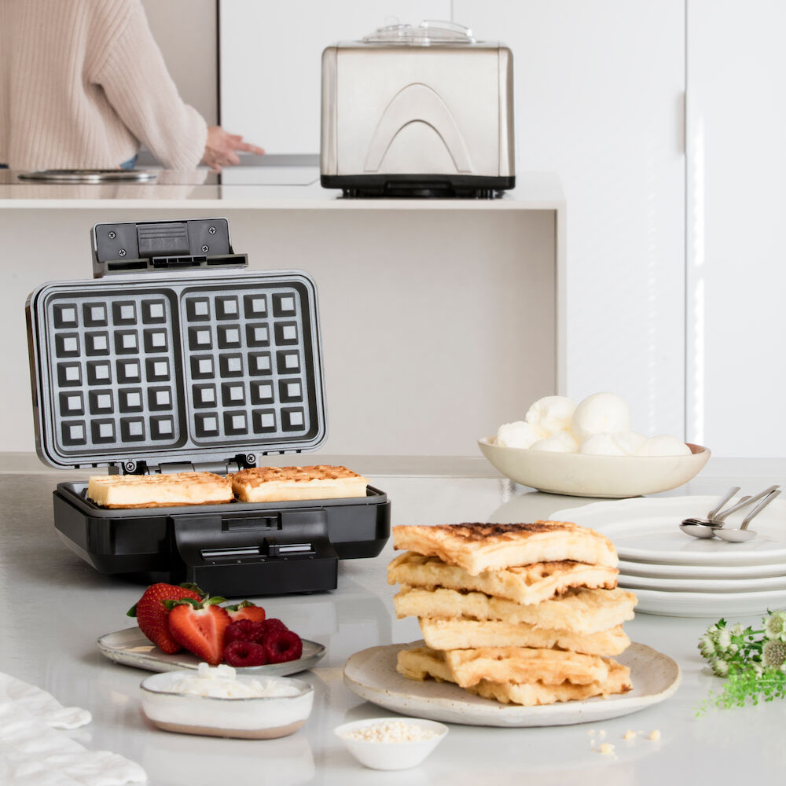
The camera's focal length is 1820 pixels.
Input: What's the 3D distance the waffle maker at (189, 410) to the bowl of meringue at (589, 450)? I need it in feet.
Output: Roughly 1.3 ft in a straight line.
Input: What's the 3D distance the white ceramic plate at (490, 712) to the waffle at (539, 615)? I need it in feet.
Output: Roughly 0.2 ft in a straight line.
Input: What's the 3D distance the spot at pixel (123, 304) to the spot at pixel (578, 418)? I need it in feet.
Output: Roughly 1.5 ft in a straight line.
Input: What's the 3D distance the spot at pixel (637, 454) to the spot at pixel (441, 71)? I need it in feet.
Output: Roughly 2.4 ft in a straight line.
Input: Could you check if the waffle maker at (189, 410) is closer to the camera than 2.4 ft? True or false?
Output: false
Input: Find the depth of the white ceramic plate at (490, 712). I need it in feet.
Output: The camera is 3.7 ft from the white ceramic plate at (490, 712).
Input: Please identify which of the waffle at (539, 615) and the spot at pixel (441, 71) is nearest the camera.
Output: The waffle at (539, 615) is closer to the camera.
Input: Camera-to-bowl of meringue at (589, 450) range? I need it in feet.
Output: 5.7 ft from the camera.
